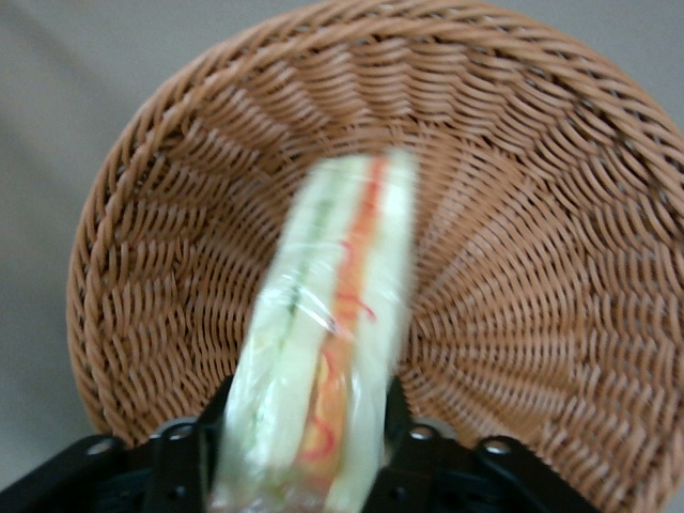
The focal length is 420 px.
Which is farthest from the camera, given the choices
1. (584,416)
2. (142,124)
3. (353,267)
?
(584,416)

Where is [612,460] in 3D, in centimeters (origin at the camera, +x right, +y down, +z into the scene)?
(13.2, 9.7, 20.2)

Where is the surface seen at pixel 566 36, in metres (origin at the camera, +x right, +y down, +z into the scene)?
(0.080, -0.081, 0.149)

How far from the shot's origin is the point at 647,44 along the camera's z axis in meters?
0.194

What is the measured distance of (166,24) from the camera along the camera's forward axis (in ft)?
0.690

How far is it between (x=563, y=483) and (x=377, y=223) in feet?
0.313

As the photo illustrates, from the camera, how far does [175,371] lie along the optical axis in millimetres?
231

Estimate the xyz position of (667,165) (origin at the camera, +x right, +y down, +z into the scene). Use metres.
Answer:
(0.123, -0.037, 0.157)

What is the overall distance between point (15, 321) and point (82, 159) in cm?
11.5

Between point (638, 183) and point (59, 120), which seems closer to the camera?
point (638, 183)

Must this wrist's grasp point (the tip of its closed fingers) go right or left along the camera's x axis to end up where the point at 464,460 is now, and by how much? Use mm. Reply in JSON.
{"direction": "right", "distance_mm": 44}

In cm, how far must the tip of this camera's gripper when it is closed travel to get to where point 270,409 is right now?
4.2

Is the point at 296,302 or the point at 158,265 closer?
the point at 296,302

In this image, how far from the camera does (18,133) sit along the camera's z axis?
0.230 meters

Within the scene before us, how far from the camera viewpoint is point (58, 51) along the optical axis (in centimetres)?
21.8

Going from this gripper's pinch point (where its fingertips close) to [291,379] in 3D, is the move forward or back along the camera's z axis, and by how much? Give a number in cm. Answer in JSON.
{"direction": "back", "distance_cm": 3.8}

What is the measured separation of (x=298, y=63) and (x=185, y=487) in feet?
0.488

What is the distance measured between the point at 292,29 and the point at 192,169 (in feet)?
0.253

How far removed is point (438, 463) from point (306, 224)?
90 millimetres

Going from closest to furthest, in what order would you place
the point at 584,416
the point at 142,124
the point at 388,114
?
the point at 142,124 → the point at 388,114 → the point at 584,416

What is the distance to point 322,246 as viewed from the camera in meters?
0.147

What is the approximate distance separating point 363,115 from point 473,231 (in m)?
0.079

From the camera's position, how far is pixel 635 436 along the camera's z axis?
0.197 m

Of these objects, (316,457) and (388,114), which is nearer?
(316,457)

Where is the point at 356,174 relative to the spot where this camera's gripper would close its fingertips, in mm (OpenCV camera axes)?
(17, -88, 4)

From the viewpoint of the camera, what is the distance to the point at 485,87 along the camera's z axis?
0.170m

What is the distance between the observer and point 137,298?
0.683 feet
